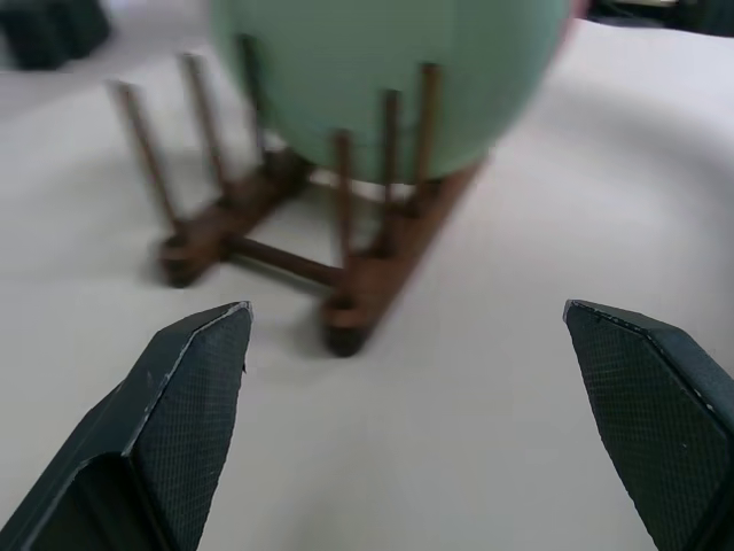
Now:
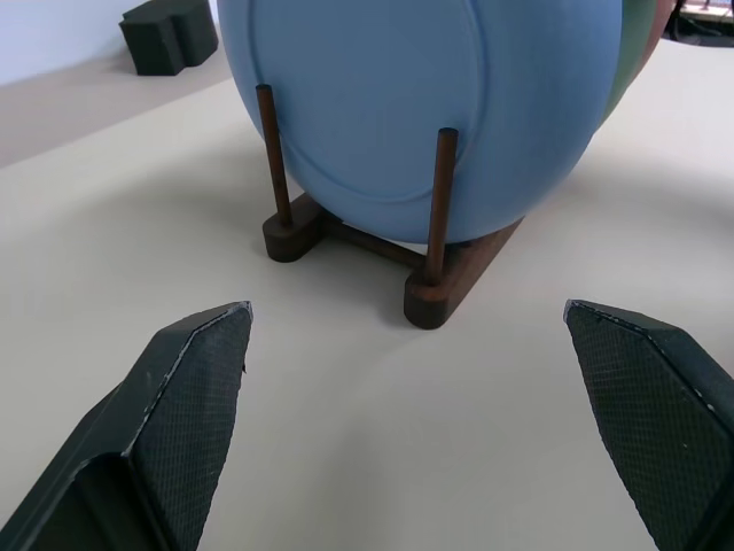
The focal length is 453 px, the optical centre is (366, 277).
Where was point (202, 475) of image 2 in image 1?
on the gripper
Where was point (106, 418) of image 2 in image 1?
on the gripper
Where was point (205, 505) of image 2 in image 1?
on the gripper
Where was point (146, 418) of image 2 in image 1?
on the gripper
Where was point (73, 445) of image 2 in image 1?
on the gripper
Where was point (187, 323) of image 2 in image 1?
on the gripper
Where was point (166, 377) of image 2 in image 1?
on the gripper
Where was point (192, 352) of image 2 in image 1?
on the gripper
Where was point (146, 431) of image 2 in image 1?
on the gripper
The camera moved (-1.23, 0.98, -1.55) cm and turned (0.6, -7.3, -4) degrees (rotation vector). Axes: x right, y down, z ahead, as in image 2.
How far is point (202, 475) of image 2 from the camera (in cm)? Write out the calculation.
Match in image 1: it moves with the camera, so can't triangulate
Depth ~ 7.2 cm
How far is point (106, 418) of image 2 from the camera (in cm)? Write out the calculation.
Match in image 1: it moves with the camera, so can't triangulate
Depth ~ 6.0 cm
